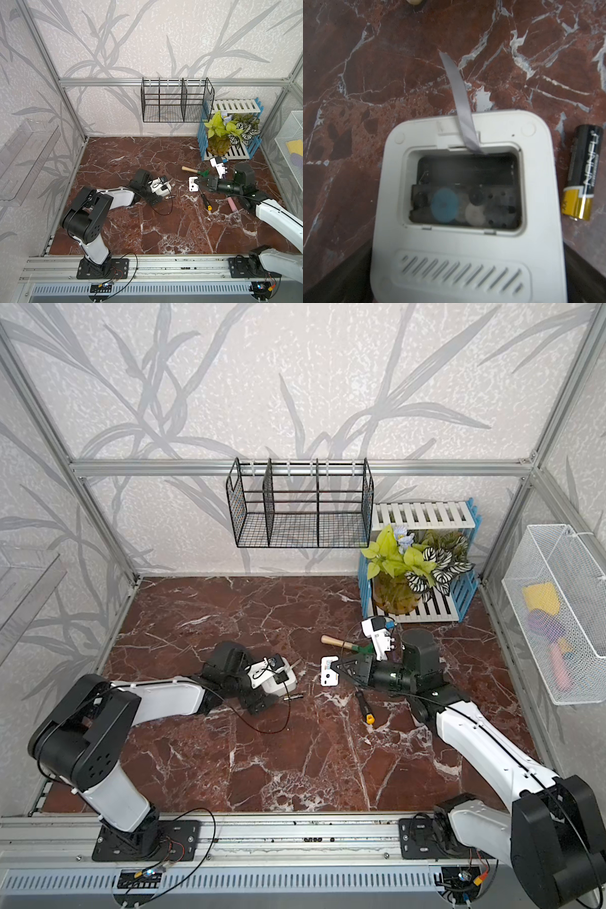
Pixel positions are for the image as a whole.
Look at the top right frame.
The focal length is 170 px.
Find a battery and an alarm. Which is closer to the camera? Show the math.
Battery: pixel (584, 170), depth ≈ 9.0 cm
Alarm: pixel (468, 251), depth ≈ 7.0 cm
Compare the depths: 7.0 < 9.0
Closer to the camera: alarm
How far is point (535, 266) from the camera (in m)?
0.065
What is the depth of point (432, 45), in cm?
15.2
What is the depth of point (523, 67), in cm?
12.6
